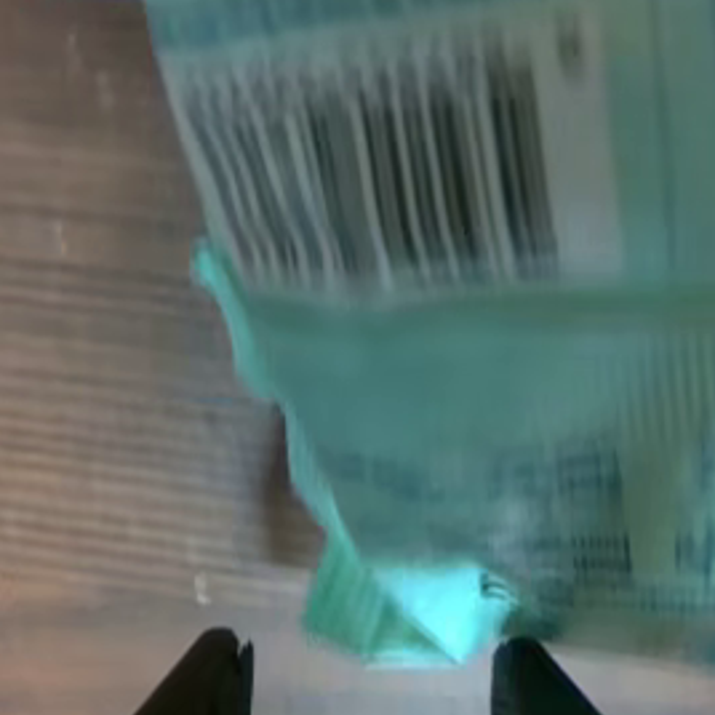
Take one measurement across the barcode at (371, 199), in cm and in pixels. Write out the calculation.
Real size ≈ 1.5 cm
Edges: (359, 64), (380, 290)
Apparent size = √((380 - 359)² + (290 - 64)²) = 227 px
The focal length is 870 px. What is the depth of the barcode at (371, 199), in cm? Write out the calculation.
Depth = focal length × real size / apparent size = 870 × 1.5 / 227 = 5.7 cm
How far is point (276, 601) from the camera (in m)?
0.111
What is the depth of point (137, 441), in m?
0.101
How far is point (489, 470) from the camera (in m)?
0.066
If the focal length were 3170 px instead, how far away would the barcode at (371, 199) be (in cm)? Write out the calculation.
Depth = focal length × real size / apparent size = 3170 × 1.5 / 227 = 20.9 cm
